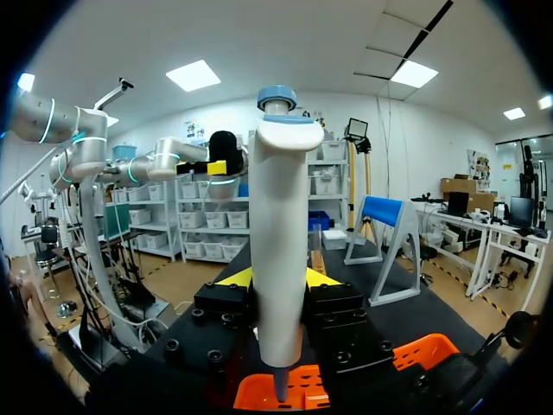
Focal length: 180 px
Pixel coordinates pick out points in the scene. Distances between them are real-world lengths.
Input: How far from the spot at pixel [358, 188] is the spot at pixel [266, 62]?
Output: 2.18 m.
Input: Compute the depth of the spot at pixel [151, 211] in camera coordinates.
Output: 2.92 m.
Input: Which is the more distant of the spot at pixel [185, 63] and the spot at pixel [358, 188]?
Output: The spot at pixel [358, 188].
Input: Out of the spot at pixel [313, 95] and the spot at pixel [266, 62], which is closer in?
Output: The spot at pixel [266, 62].
